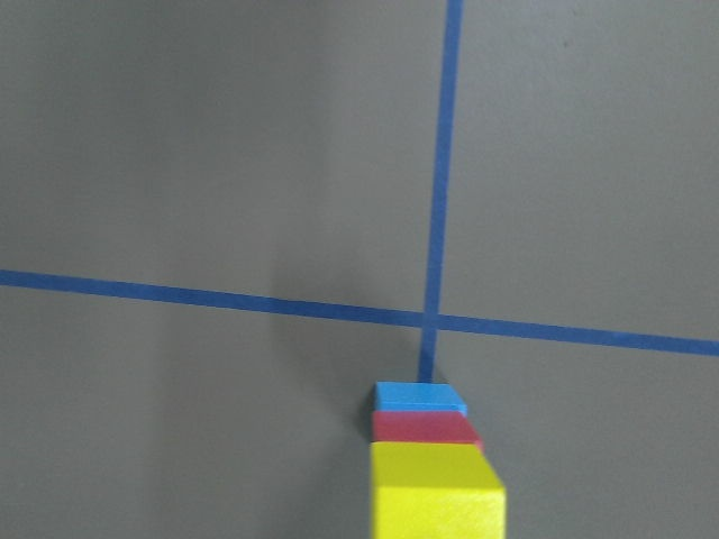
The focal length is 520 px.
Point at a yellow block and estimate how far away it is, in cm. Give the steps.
Location: (435, 491)
Edge pixels: (372, 490), (504, 490)
Size in the image = 504 - 372 = 132 px
Real size ≈ 5.3 cm
Depth = focal length · real size / size in the image = 520 · 5.3 / 132 = 20.9 cm
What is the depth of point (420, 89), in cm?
33.9
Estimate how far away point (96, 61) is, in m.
0.333
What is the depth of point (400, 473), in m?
0.220
